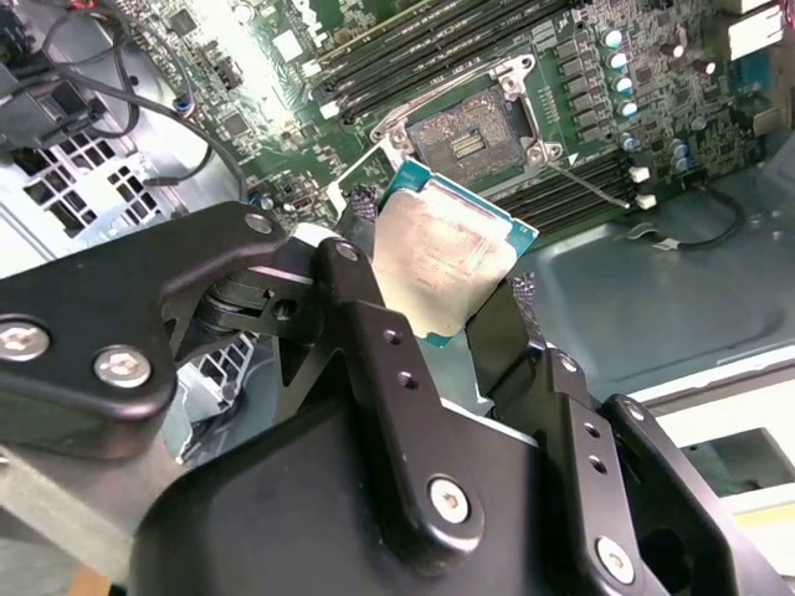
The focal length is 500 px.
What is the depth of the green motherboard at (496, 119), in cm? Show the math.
True size: about 32.1 cm
Endpoints: (195, 119), (753, 119)
Apparent size = 753 - 195 = 558 px
Distance = focal length * true size / apparent size = 500 * 32.1 / 558 = 28.8 cm
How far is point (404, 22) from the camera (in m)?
0.259
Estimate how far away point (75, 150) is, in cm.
28.6
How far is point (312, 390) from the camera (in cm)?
9.3
